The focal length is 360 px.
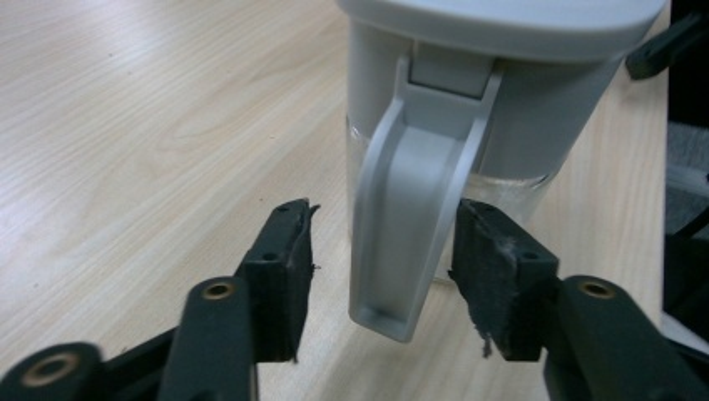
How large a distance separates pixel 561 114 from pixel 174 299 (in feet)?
0.490

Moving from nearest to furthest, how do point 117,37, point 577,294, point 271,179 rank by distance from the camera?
point 577,294
point 271,179
point 117,37

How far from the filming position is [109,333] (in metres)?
0.136

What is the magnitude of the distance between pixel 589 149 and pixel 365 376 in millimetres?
188

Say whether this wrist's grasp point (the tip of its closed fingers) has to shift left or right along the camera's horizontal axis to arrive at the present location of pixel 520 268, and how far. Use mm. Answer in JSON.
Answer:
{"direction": "right", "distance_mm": 22}

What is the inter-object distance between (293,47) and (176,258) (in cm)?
20.2

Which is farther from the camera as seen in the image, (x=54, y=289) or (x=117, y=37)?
(x=117, y=37)

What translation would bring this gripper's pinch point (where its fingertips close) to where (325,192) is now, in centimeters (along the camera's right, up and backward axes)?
(-2.5, 1.1, -7.5)

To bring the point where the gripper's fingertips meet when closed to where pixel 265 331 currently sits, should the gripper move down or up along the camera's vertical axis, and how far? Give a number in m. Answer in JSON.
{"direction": "down", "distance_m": 0.019}

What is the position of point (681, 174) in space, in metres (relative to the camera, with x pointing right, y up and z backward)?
(0.954, 0.076, -1.051)

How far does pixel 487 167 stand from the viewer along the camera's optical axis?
0.102 metres

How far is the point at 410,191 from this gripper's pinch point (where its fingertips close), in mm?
32

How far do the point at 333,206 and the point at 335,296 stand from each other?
0.160ft

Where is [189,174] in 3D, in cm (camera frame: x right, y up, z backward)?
(-8.9, 1.4, -19.4)

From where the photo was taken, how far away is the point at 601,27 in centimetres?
6.9

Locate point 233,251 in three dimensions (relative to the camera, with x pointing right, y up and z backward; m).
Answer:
(-0.054, -0.023, -0.162)

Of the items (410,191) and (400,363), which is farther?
(400,363)

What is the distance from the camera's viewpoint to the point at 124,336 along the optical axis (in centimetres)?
13.6

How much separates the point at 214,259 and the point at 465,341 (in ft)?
0.361

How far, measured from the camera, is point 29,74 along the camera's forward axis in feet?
0.855

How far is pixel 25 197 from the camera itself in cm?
18.1

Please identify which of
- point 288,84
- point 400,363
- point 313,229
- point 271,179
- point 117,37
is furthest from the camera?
point 117,37

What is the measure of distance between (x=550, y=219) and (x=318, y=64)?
193mm

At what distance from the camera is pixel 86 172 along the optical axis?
0.195 meters

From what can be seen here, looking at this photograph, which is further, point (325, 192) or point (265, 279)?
point (325, 192)

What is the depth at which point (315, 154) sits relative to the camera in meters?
0.208

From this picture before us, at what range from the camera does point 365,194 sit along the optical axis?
8.5cm
